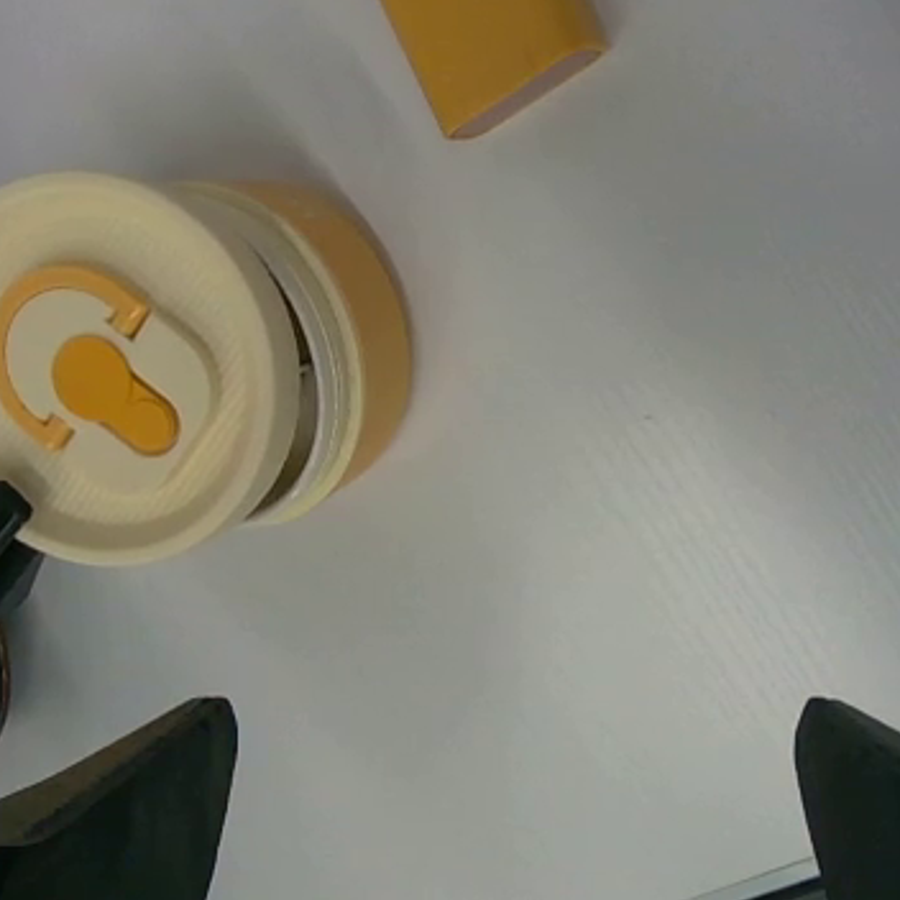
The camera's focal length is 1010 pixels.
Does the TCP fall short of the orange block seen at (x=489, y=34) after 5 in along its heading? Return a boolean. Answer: true
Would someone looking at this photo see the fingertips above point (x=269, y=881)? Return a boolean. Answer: true
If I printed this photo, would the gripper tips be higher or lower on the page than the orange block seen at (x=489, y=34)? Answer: lower
